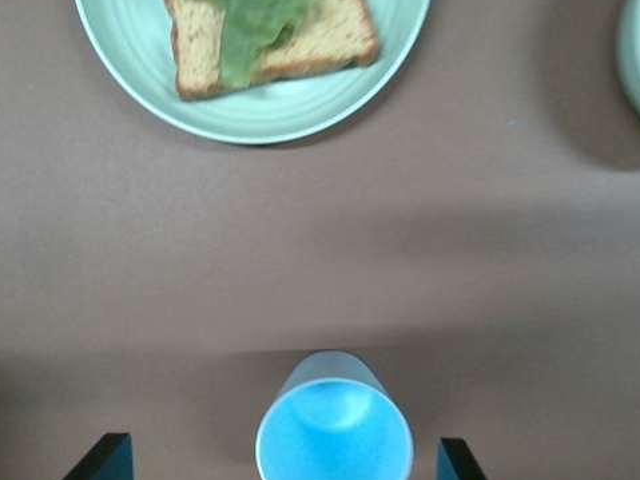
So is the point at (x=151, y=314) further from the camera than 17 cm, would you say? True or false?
true
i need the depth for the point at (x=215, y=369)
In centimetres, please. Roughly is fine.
It's 33 cm away.
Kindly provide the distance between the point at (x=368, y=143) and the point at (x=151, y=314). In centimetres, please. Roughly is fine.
Just about 17 cm.
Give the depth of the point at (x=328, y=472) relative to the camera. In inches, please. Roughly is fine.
The depth is 12 in.
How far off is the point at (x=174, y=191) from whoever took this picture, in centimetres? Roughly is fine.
Maybe 32 cm.
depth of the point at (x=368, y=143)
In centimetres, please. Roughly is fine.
Around 32 cm.
